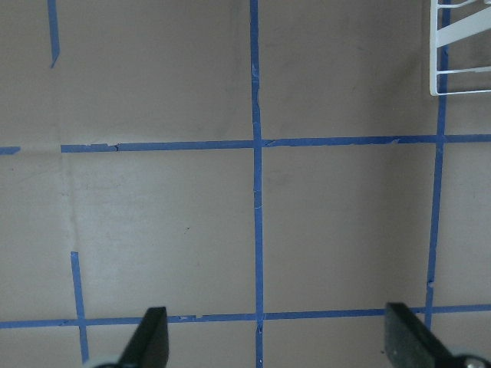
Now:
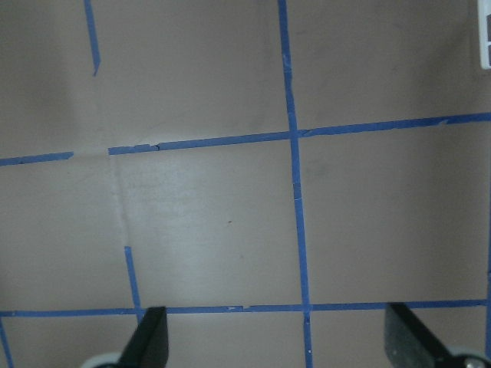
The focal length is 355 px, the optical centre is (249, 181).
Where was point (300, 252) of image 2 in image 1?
[257, 261]
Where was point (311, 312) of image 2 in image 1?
[264, 321]
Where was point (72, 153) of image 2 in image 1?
[18, 148]
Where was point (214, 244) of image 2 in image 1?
[170, 251]
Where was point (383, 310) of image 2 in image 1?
[333, 318]
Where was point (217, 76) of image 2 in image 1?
[184, 79]
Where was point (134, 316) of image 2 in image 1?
[77, 327]
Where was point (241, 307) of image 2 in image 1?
[193, 316]
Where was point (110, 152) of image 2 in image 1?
[62, 150]
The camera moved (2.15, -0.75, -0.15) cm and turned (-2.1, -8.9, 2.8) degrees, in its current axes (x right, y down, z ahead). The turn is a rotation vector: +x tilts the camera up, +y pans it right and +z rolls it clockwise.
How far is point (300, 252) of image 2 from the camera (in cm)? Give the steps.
Match in image 1: (257, 261)
Lens distortion: small
Corrected for the turn = (257, 261) rotated by (2.1, 8.9, -2.8) degrees = (316, 247)
Shift in x = 316 - 300 = 16 px
Pixels from centre = 316 - 249 = 67 px
Depth = (focal length · move right - pixels from centre · move ahead) / shift = (355 · 2.15 - 67 · (-0.15)) / 16 = (763.25 - (-10.05)) / 16 = 773.3 / 16 = 48.3 cm
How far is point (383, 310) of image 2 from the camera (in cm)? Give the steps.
Match in image 1: (333, 318)
Lens distortion: small
Corrected for the turn = (333, 318) rotated by (2.1, 8.9, -2.8) degrees = (399, 304)
Shift in x = 399 - 383 = 16 px
Pixels from centre = 399 - 249 = 150 px
Depth = (focal length · move right - pixels from centre · move ahead) / shift = (355 · 2.15 - 150 · (-0.15)) / 16 = (763.25 - (-22.5)) / 16 = 785.75 / 16 = 49.1 cm
